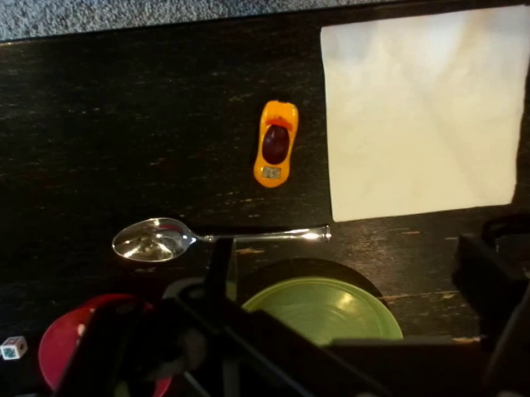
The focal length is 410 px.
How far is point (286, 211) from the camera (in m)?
0.37
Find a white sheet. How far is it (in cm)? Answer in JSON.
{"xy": [426, 73], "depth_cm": 33.3}
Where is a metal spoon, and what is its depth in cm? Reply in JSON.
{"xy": [157, 239], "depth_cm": 36.5}
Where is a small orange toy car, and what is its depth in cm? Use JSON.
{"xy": [280, 117], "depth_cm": 32.6}
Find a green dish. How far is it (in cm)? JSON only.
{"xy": [330, 310], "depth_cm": 40.1}
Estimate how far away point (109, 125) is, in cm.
34.4
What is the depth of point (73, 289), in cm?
39.5
